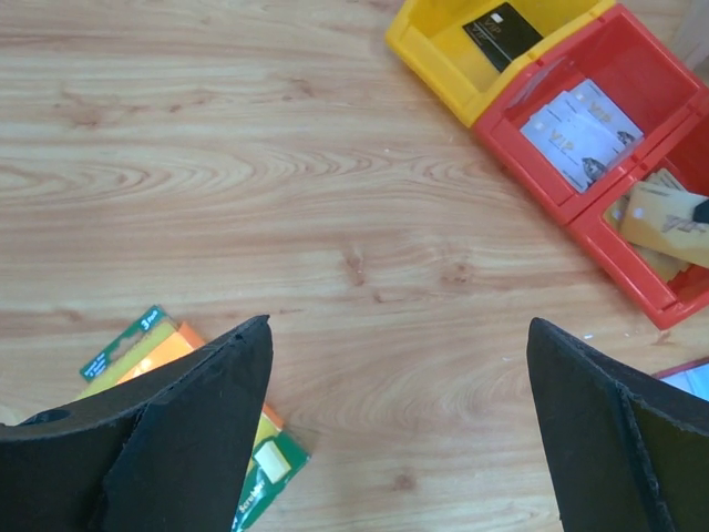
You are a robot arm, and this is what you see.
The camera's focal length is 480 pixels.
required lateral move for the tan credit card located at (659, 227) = right
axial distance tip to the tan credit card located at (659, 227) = 20 centimetres
